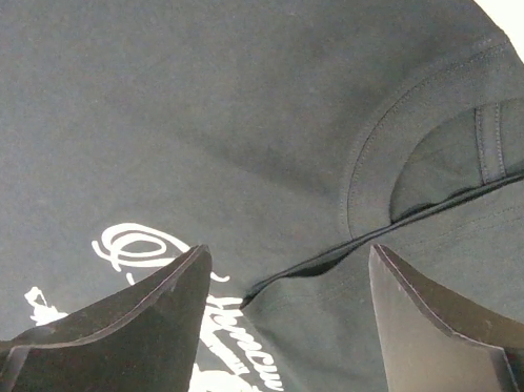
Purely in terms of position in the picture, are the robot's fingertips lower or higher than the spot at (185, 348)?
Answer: The robot's fingertips are higher in the picture.
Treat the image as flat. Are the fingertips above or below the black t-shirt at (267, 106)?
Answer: In the image, the fingertips are below the black t-shirt at (267, 106).
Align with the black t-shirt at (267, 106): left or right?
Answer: Left, judging by the image.
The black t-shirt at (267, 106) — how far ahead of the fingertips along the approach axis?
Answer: It's 0.094 m.
